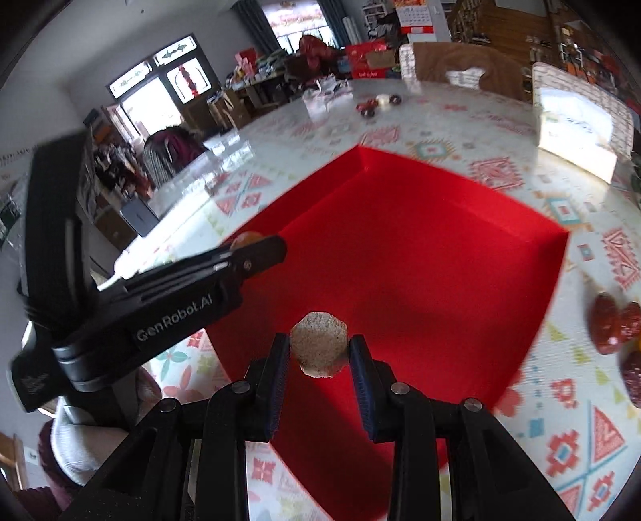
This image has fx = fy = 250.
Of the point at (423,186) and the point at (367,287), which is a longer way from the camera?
The point at (423,186).
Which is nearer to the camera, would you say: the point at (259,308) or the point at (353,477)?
The point at (353,477).
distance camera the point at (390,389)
Approx. 3.0 inches.
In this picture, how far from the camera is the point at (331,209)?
Approx. 9.6 inches.
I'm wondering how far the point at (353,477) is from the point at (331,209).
Approx. 9.0 inches.
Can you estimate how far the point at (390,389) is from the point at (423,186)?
Approx. 8.2 inches.
